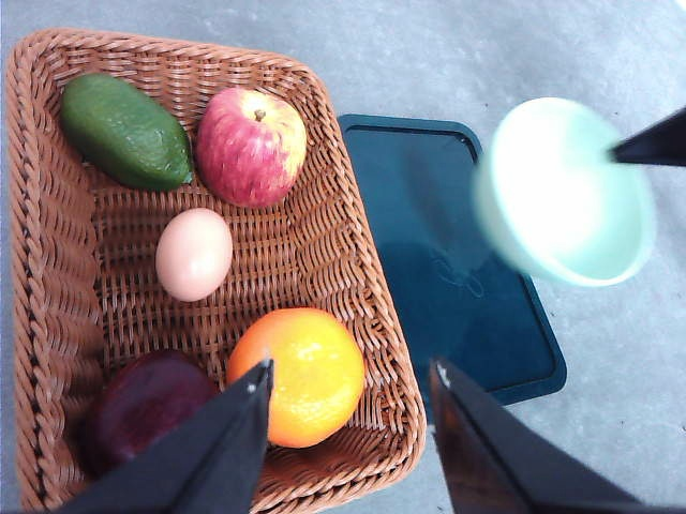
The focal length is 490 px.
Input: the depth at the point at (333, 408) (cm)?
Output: ~26.3 cm
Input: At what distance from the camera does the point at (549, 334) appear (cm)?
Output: ~43.4 cm
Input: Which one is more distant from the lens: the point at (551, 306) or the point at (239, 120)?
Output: The point at (551, 306)
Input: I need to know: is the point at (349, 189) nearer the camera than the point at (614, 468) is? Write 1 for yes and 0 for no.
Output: 1
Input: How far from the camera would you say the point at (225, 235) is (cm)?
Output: ~30.4 cm
